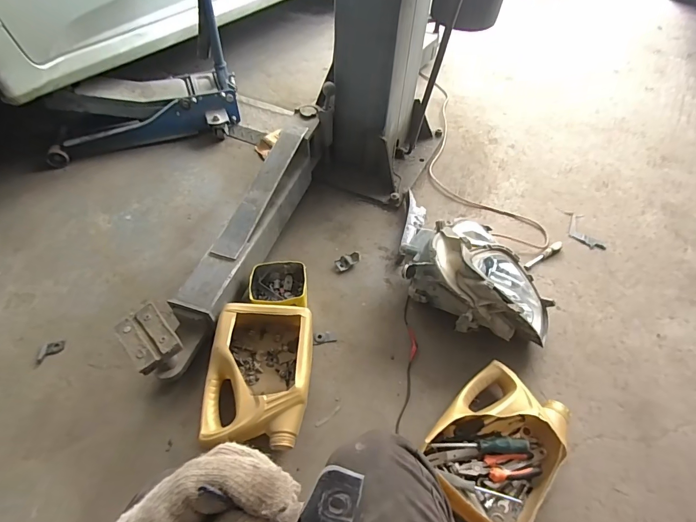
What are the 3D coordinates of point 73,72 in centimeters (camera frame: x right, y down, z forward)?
(-84.2, -57.7, 113.5)

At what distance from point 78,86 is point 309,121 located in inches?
30.78

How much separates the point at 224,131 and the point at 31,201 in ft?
2.151

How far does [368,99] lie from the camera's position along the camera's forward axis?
112.1 centimetres

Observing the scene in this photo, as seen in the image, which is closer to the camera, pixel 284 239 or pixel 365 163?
pixel 284 239

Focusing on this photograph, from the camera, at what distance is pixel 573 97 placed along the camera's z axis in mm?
1759

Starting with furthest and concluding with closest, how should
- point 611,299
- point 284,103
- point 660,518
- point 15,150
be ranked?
1. point 284,103
2. point 15,150
3. point 611,299
4. point 660,518

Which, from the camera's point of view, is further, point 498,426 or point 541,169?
point 541,169

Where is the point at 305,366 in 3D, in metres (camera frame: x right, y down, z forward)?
(-0.088, 0.219, 0.772)

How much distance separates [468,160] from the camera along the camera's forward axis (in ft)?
4.597

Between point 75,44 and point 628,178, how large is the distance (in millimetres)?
1898

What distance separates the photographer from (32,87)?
1042 millimetres

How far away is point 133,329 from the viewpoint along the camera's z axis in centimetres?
70.8

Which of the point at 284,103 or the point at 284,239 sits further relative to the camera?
the point at 284,103

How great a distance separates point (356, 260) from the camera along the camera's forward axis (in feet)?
3.430

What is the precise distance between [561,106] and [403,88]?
3.236ft

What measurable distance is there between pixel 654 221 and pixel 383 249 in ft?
2.980

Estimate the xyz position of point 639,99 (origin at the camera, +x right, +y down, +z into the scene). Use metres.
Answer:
(1.389, -0.769, 1.774)

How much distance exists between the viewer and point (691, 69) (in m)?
2.045

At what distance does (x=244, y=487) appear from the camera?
0.166 m

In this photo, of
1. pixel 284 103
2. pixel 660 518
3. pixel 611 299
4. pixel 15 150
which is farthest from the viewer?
pixel 284 103

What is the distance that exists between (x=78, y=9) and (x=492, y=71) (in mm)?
1713

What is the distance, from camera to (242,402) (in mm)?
709
